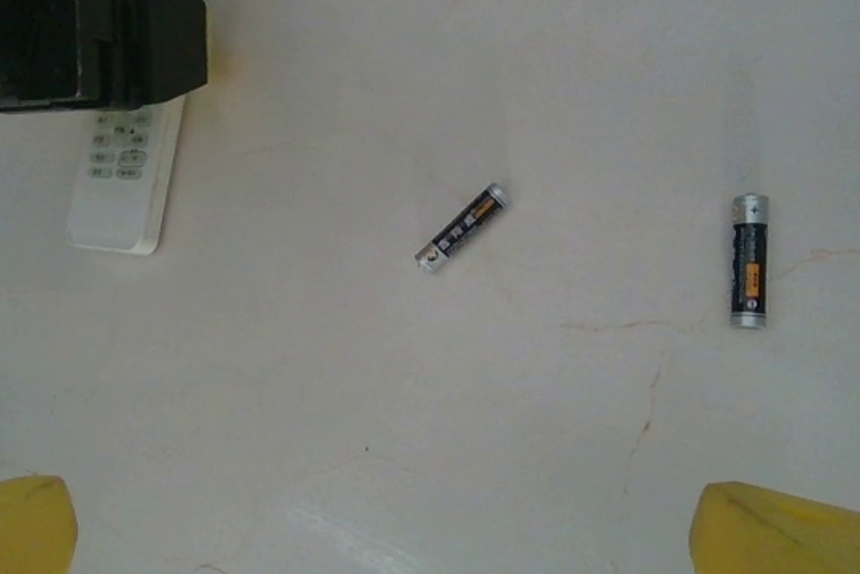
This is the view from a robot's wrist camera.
**Question:** Swiping the white remote control toward the gripper: left or right, from the camera's view?
**Answer:** right

**Question:** If this photo were mirrored left-to-right, would the slim grey battery near (491, 202) then appear to the left of the white remote control?
**Answer:** yes

